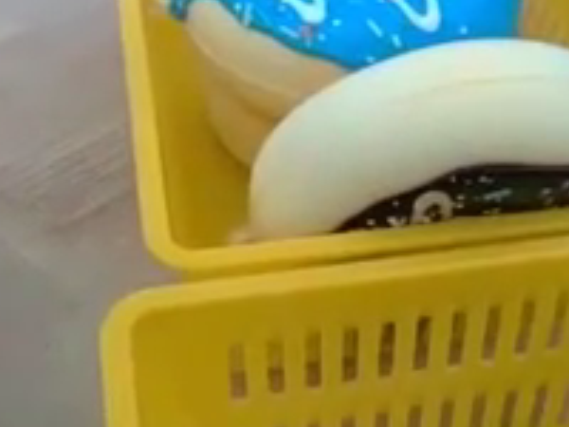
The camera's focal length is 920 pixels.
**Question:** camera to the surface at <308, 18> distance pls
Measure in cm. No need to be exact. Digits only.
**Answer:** 20

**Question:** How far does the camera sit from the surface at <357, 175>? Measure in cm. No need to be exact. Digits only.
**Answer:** 17

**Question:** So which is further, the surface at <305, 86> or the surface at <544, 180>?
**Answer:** surface at <305, 86>

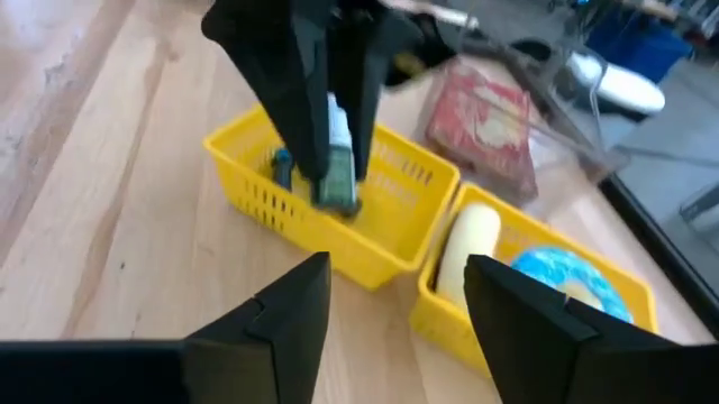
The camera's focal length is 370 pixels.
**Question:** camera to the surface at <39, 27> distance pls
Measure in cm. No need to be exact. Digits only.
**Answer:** 33

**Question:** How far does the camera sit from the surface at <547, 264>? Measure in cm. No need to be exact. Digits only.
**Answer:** 23

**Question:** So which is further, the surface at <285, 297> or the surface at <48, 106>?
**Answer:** surface at <48, 106>

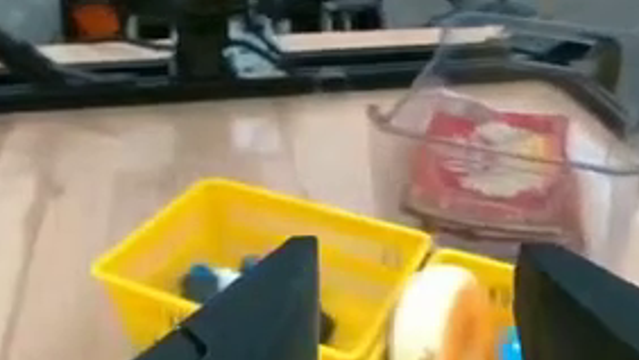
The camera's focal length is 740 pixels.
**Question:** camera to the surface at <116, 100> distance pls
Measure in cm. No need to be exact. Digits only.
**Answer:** 69

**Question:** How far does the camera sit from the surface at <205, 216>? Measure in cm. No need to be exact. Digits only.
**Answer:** 46

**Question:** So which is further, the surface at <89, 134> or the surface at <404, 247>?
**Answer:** surface at <89, 134>

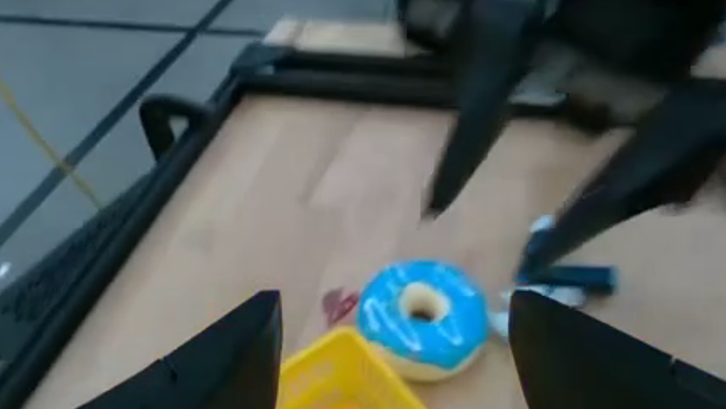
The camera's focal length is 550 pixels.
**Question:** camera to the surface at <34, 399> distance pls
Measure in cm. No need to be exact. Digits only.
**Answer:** 34

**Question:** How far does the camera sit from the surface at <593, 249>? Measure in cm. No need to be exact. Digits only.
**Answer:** 41

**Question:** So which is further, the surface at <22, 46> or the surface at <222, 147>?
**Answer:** surface at <22, 46>

